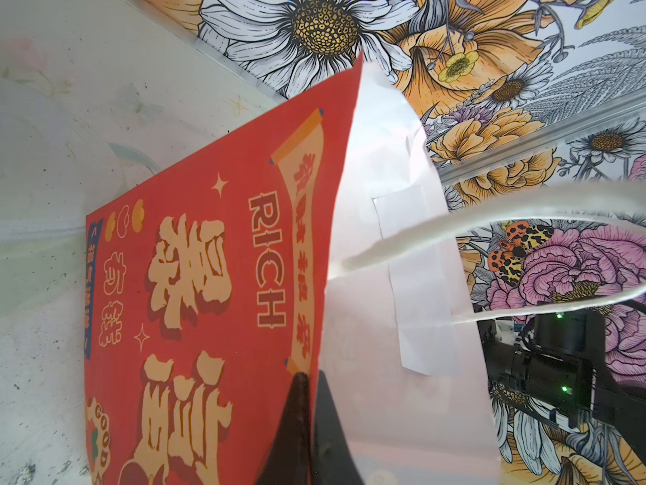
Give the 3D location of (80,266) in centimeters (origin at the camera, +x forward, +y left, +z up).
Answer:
(23.7, 22.2, -2.1)

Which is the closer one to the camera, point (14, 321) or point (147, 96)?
point (14, 321)

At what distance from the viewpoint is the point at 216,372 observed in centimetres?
10.9

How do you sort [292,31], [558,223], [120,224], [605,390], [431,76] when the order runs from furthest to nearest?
[558,223], [431,76], [292,31], [605,390], [120,224]

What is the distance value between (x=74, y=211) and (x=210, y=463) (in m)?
0.26

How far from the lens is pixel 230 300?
108mm

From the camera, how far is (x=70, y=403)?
0.22m

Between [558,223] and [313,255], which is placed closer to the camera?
[313,255]

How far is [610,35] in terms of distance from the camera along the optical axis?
18.30 inches

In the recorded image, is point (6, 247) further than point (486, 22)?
No

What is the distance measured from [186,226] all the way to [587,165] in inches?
33.49

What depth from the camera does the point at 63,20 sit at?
26.4 centimetres

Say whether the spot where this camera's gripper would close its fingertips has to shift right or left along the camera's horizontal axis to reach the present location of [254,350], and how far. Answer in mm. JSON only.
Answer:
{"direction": "left", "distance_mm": 19}

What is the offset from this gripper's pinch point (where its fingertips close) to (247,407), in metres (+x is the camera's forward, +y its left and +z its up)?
(0.001, 0.021, -0.006)

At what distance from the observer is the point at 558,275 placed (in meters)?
0.65

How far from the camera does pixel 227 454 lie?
101 mm

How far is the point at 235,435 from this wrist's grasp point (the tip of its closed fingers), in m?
0.03

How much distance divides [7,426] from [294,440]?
0.882ft

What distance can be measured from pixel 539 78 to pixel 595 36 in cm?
8.3

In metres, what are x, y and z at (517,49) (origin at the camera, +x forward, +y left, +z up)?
(0.471, -0.330, 0.309)

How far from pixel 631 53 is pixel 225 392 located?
0.79 m

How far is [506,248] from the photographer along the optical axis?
71.8cm

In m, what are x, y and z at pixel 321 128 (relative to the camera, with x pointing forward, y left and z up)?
(0.088, 0.001, 0.035)

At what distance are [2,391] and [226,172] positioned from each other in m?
0.25

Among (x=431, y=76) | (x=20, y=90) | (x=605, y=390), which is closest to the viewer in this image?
(x=20, y=90)

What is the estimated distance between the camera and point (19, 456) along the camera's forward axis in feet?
0.63

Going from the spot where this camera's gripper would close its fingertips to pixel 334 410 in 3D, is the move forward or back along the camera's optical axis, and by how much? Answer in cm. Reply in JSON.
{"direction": "back", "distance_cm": 2.0}
